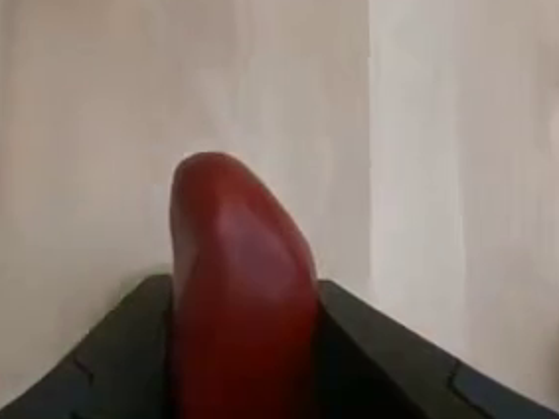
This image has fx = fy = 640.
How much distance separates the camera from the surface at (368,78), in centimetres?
34.4 cm
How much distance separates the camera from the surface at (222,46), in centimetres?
33.6 cm
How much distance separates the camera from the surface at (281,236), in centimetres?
9.6 cm
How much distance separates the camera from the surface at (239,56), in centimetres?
33.6 cm
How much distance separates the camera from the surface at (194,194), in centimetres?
10.1 cm
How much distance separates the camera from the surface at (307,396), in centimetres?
9.2 cm
